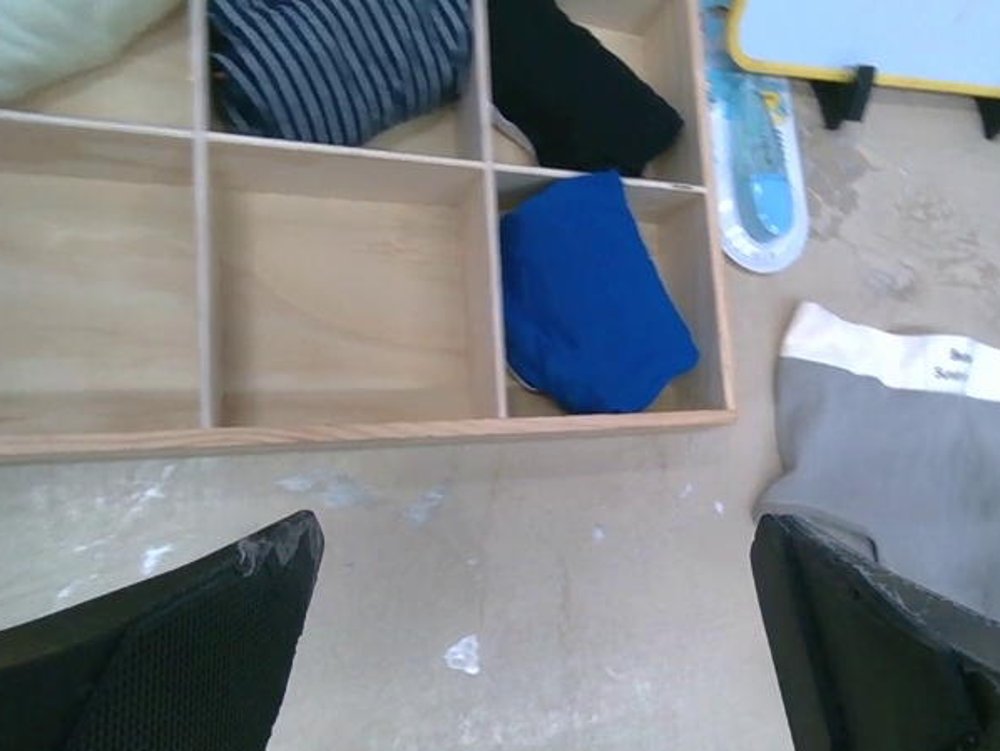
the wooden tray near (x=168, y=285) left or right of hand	Left.
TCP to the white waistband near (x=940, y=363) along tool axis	23.1 centimeters.
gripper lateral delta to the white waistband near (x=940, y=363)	22.1 centimeters to the right.
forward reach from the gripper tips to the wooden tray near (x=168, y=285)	15.1 centimeters.
